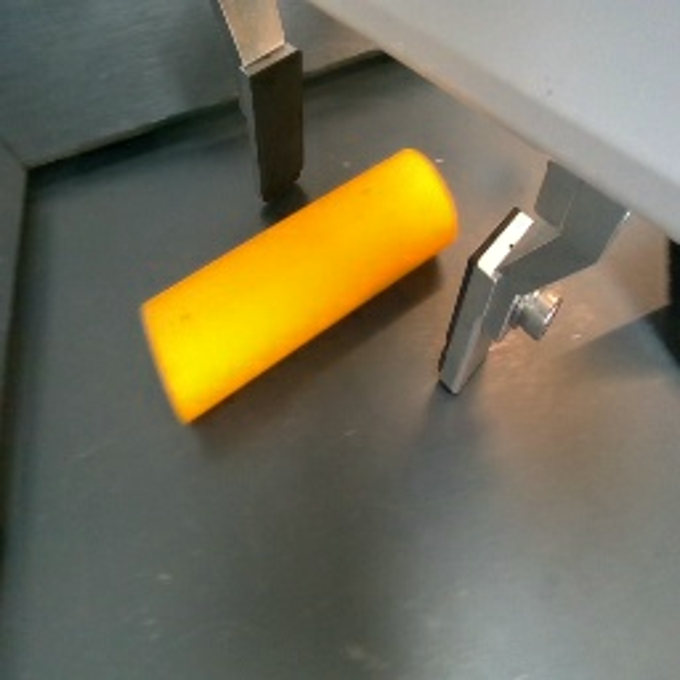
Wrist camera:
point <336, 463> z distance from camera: 12.2 cm
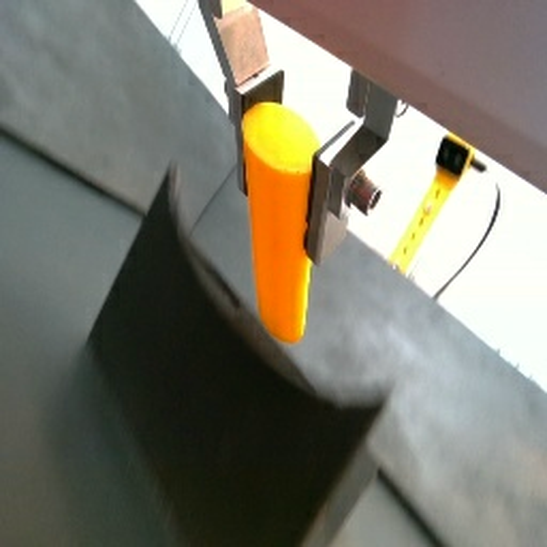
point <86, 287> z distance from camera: 19.6 cm
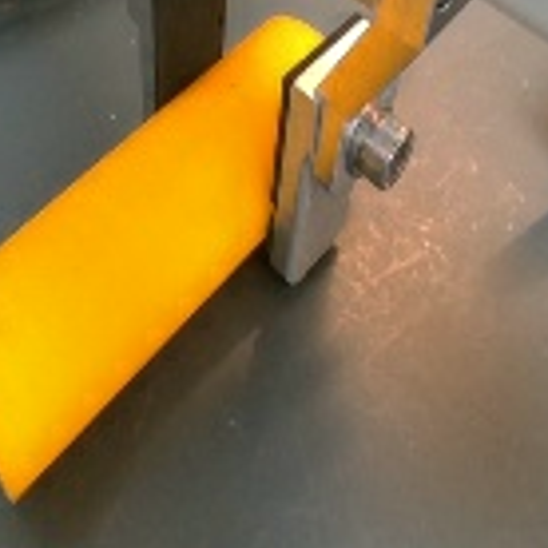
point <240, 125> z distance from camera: 13.2 cm
